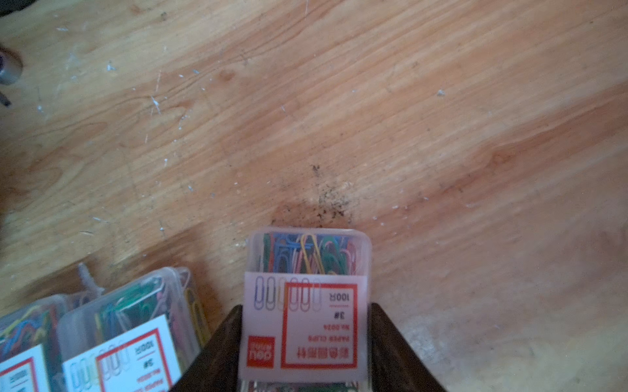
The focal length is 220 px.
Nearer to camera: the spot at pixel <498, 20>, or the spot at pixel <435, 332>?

The nearer to the camera, of the spot at pixel <498, 20> and the spot at pixel <435, 332>, is the spot at pixel <435, 332>.

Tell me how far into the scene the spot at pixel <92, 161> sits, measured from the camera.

Seen from the camera, the spot at pixel <92, 161> lies at a depth of 5.3 inches.

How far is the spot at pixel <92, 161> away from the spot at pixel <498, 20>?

From the spot at pixel <92, 161> to the spot at pixel <498, 20> it is 10.1 inches.

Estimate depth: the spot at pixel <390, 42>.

The camera's distance to the spot at pixel <390, 42> comes out to 5.2 inches.

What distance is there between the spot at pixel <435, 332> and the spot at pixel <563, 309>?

The spot at pixel <563, 309> lies at a distance from the spot at pixel <435, 332> of about 2.3 inches.

